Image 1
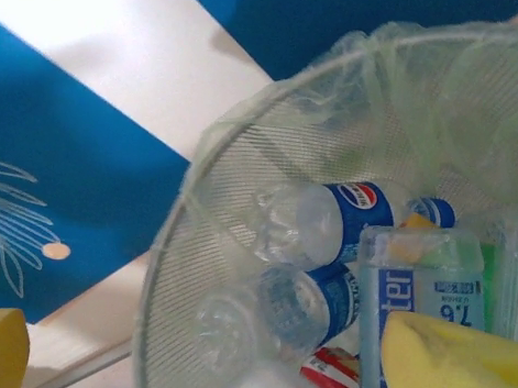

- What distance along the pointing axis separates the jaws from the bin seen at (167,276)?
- 15.4 cm along the approach axis.
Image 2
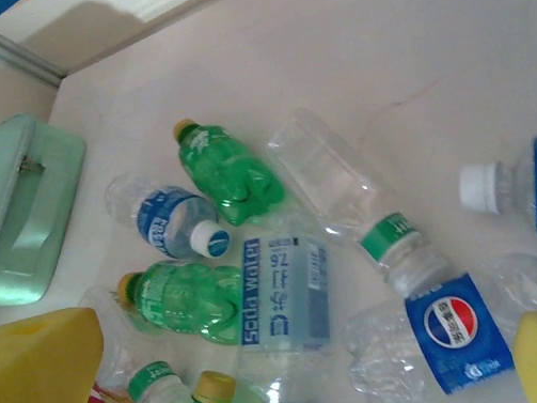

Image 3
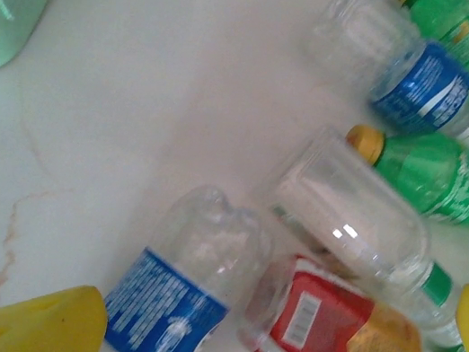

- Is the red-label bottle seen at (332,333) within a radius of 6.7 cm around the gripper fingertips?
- No.
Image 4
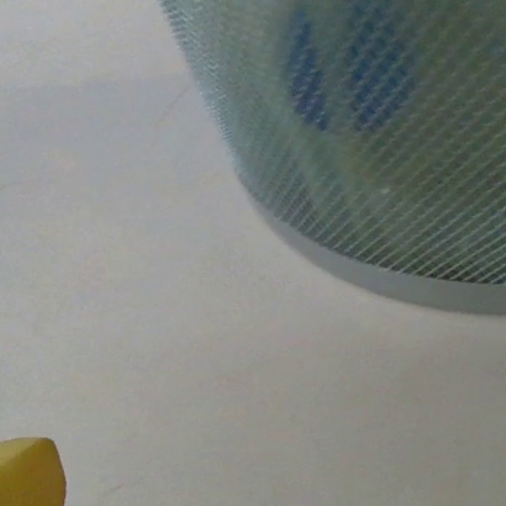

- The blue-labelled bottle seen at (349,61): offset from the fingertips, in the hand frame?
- Travel 0.1 cm right, 5.7 cm up and 5.1 cm forward.
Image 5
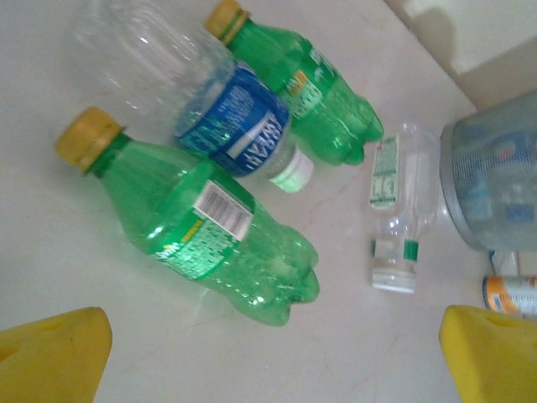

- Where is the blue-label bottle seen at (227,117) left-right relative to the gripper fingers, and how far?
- It's 2.6 cm left.
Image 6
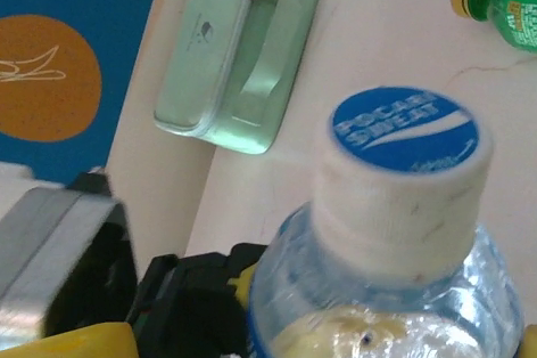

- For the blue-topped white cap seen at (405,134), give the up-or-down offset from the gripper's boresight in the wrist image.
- You need 4.5 cm up.
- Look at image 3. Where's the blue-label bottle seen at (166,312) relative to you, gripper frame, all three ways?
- Move the gripper 5.2 cm left, 5.7 cm down and 4.9 cm forward.
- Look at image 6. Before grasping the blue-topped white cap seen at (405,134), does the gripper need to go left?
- No.
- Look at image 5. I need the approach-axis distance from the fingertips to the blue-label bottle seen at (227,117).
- 11.7 cm from the fingertips.
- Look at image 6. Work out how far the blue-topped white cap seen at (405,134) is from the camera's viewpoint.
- Looks like 7.7 cm.
